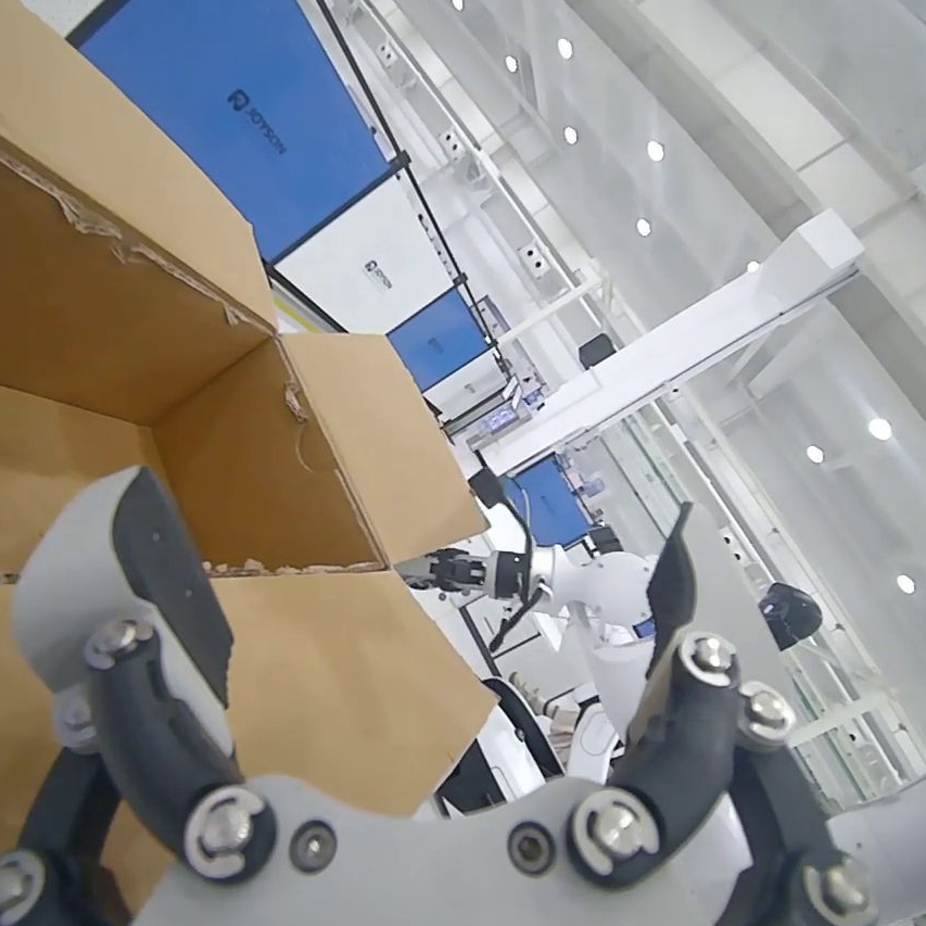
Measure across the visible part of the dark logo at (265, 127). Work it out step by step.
True span ≈ 34.3 cm
Endpoints: (231, 93), (286, 148)
Apparent span = √((286 − 231)² + (148 − 93)²) = 78 px
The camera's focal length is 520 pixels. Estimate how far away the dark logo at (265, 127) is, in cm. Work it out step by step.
Distance from the camera = focal length × true span / apparent span = 520 × 34.3 / 78 = 228.7 cm
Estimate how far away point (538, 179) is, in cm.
617.9
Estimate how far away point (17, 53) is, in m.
0.258
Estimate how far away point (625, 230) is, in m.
5.963
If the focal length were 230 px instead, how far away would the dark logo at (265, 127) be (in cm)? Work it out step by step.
Distance from the camera = focal length × true span / apparent span = 230 × 34.3 / 78 = 101.1 cm
